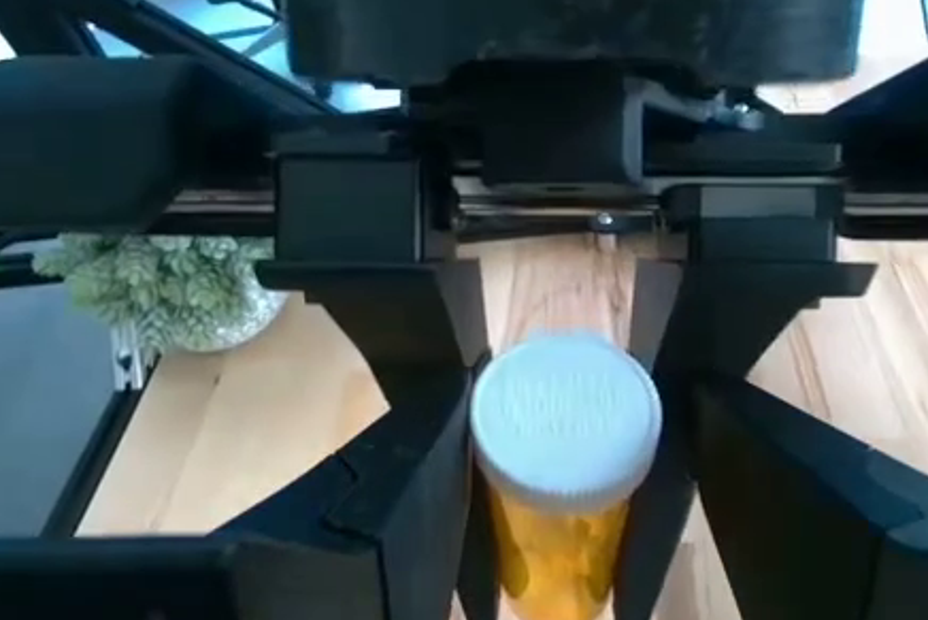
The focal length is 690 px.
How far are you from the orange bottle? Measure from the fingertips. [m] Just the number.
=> 0.016
